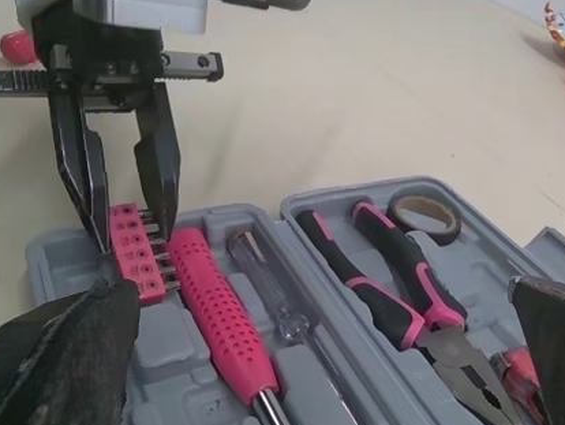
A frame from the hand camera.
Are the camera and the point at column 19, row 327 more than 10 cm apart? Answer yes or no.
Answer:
no
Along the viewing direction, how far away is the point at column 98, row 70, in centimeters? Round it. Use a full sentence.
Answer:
The estimated depth of the point at column 98, row 70 from the camera is 23 cm.
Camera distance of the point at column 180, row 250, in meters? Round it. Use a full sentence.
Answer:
Seen from the camera, the point at column 180, row 250 lies at a depth of 0.26 m.
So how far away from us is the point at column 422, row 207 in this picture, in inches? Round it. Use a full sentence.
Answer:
Measured from the camera, the point at column 422, row 207 is 13 in away.
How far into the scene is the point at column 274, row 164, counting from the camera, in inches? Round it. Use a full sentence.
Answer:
The point at column 274, row 164 sits 15 in from the camera.
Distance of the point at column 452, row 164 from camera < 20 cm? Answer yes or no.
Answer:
no
